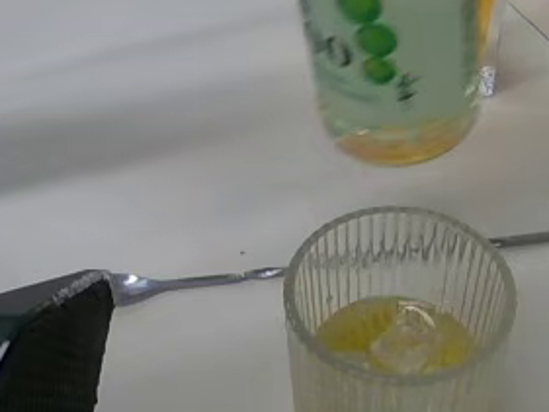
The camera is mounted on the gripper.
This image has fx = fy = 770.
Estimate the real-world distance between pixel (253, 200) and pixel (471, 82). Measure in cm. 13
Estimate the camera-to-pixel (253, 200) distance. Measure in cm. 39
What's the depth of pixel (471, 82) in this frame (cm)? 39
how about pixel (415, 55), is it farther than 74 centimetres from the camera no
